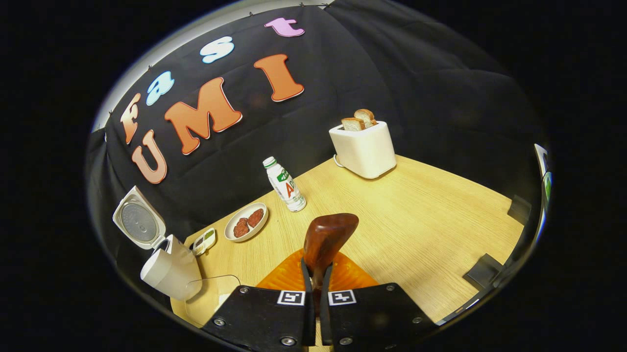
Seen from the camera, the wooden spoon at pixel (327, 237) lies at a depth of 84 mm.
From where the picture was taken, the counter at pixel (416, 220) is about 251 mm away.
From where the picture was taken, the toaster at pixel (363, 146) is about 356 mm away.
